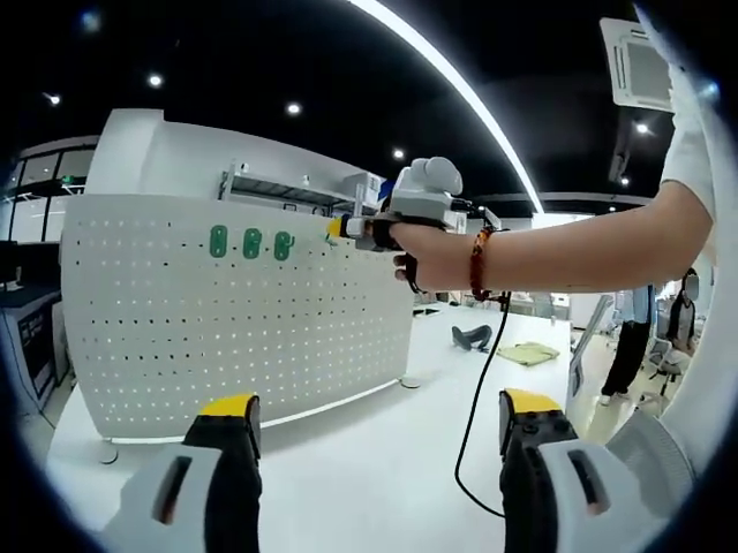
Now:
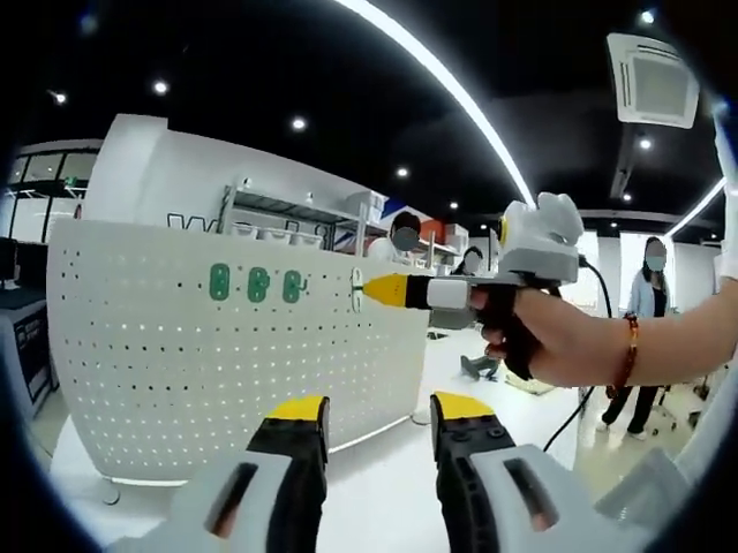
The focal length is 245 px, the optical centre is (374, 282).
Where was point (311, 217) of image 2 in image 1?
[309, 199]
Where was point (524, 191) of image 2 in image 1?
[521, 173]
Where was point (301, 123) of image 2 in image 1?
[296, 108]
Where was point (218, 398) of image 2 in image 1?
[214, 348]
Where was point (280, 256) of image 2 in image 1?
[271, 218]
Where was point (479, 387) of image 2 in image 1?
[471, 358]
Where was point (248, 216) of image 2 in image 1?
[246, 199]
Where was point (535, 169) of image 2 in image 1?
[533, 152]
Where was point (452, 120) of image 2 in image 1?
[446, 101]
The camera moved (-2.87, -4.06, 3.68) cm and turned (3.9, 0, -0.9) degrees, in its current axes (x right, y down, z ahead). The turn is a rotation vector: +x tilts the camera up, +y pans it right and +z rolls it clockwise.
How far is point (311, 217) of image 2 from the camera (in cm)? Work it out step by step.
Match in image 1: (309, 199)
Lens distortion: small
Without the rotation = (309, 199) rotated by (-3.9, 0, 0.9) degrees = (311, 216)
Disparity in y = 216 − 217 = -1 px, too small to triangulate
Depth by eye ≈ 274.3 cm
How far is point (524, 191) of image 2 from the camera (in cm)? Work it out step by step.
Match in image 1: (521, 173)
Lens distortion: too large to triangulate
Depth by eye ≈ 292.0 cm
